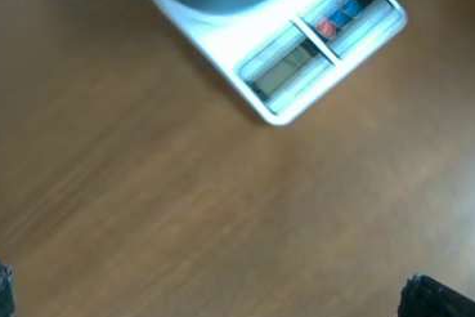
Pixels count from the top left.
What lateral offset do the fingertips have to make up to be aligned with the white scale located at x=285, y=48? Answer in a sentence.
The left/right displacement of the white scale relative to the tool tip is 6.2 cm right.
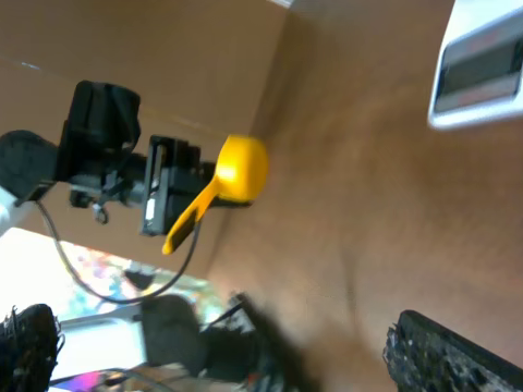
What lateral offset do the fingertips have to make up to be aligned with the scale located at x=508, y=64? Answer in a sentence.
The left/right displacement of the scale relative to the tool tip is 17.6 cm right.
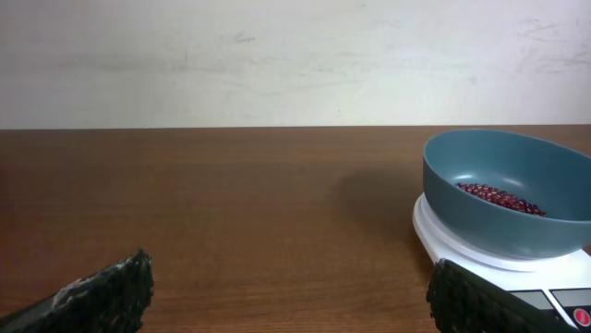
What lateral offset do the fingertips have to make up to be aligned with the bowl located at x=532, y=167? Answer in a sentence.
The left/right displacement of the bowl relative to the tool tip is 27.1 cm right.
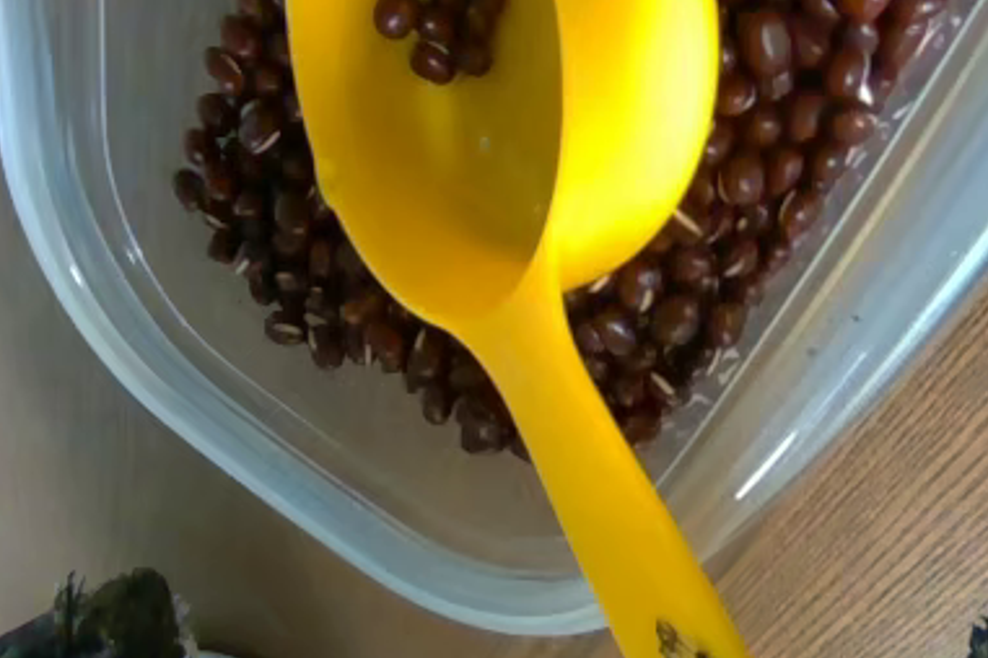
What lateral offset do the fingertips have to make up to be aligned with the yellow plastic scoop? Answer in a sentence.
The left/right displacement of the yellow plastic scoop relative to the tool tip is 1.3 cm left.
